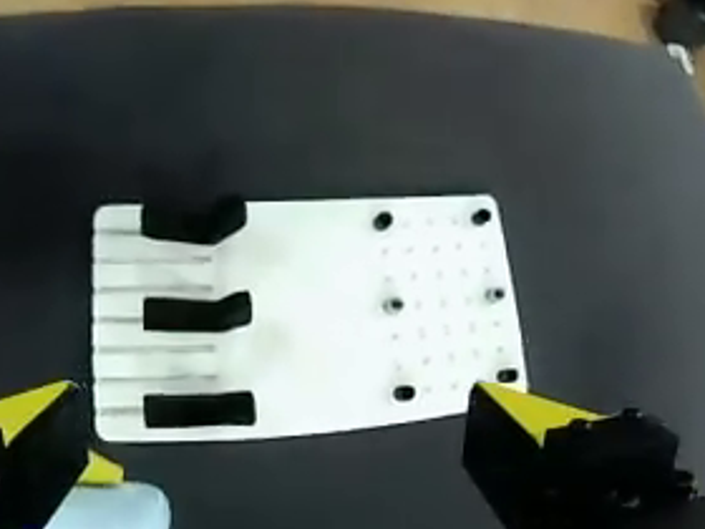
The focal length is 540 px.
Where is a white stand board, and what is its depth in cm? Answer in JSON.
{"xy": [383, 298], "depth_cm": 35.6}
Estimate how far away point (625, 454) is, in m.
0.064
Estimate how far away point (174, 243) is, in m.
0.348
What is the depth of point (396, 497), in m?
0.313
